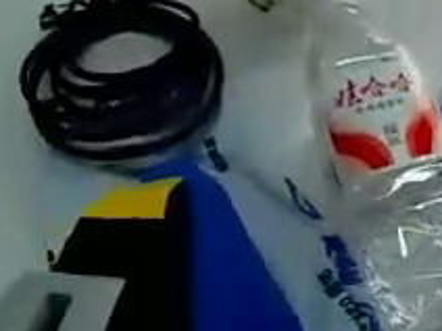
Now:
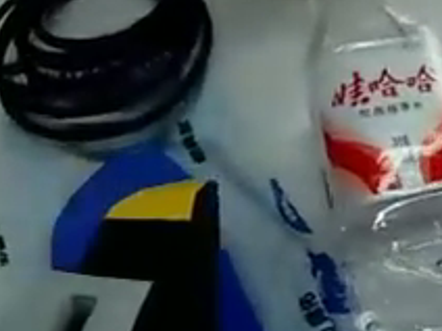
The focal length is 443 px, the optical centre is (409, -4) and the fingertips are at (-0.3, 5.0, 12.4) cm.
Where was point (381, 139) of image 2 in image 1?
[375, 129]
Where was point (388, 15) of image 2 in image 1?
[368, 39]
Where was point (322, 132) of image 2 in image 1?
[327, 131]
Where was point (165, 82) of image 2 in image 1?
[188, 107]
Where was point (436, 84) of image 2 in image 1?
[413, 85]
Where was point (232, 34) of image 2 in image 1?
[240, 65]
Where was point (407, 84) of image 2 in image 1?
[390, 86]
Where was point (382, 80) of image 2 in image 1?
[371, 84]
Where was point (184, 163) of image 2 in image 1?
[211, 172]
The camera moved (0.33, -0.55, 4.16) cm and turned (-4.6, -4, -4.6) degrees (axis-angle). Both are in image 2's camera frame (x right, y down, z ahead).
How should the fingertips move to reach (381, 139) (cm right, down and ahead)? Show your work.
In image 1: (375, 129)
Lens distortion: small
With the camera's turn undone = (375, 129) rotated by (4.6, 4, 4.6) degrees = (397, 89)
Disparity in y = 89 - 139 = -50 px
Pixels from centre = 89 - (-4) = 93 px
Depth = (focal length * move down - pixels from centre * move ahead) / disparity = (443 * (-0.55) - 93 * 4.16) / (-50) = (-243.65 - 386.88) / (-50) = -630.53 / (-50) = 12.6 cm
Right of the camera = (x - centre x) * depth / focal length = (381 - 409) * 12.6 / 443 = -0.8 cm
Down from the camera = (y - centre y) * depth / focal length = (139 - (-4)) * 12.6 / 443 = 4.1 cm
From the fingertips = (right, down, depth) - fingertips = (-0.8, 4.1, 12.6) - (-0.3, 5.0, 12.4) = (-0.5, -0.9, 0.2) cm
Is that point where the fingertips would close? yes
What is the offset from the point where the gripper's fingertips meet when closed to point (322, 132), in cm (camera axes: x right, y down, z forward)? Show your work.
In image 1: (327, 131)
Lens distortion: small
With the camera's turn undone = (327, 131) rotated by (4.6, 4, 4.6) degrees = (351, 86)
Disparity in y = 86 - 132 = -46 px
Pixels from centre = 86 - (-4) = 90 px
Depth = (focal length * move down - pixels from centre * move ahead) / disparity = (443 * (-0.55) - 90 * 4.16) / (-46) = (-243.65 - 374.4) / (-46) = -618.05 / (-46) = 13.4 cm
Right of the camera ≈ -2.8 cm
Down from the camera ≈ 4.3 cm
From the fingertips = (right, down, depth) - fingertips = (-2.8, 4.3, 13.4) - (-0.3, 5.0, 12.4) = (-2.5, -0.7, 1.0) cm
Is that point where the fingertips would close? maybe
